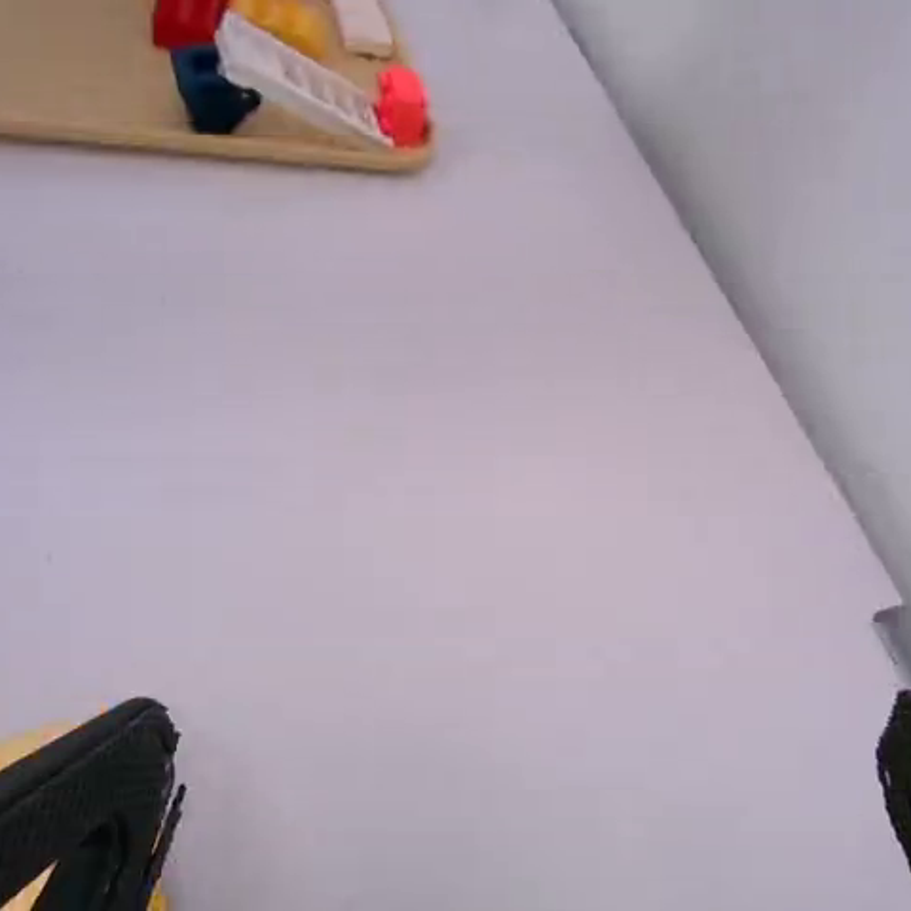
Q1. What is the lateral distance, with direction, from the gripper tips to the dark blue block near (215,103)? A rough figure will do.
A1. Left 0.17 metres

Q2. distance from camera to the dark blue block near (215,103)? A rough figure will do.
A2. 0.39 metres

